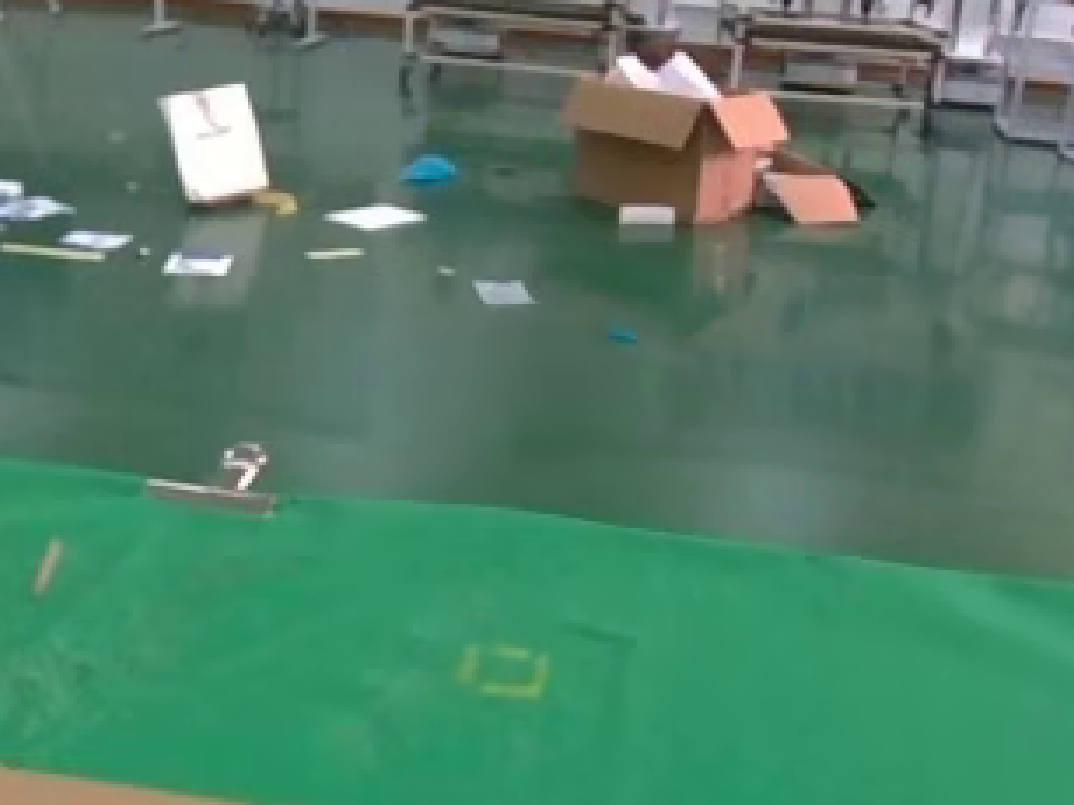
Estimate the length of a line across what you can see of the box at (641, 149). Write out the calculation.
Real size ≈ 57.4 cm
Edges: (575, 142), (756, 162)
Apparent size = √((756 - 575)² + (162 - 142)²) = 182 px
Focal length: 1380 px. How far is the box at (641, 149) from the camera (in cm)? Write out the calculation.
Distance from the camera = focal length × real size / apparent size = 1380 × 57.4 / 182 = 435.2 cm
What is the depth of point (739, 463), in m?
2.495
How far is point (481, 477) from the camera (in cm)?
236.0
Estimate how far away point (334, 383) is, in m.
2.683
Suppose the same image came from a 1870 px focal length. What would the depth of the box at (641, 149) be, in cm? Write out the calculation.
Distance from the camera = focal length × real size / apparent size = 1870 × 57.4 / 182 = 589.8 cm
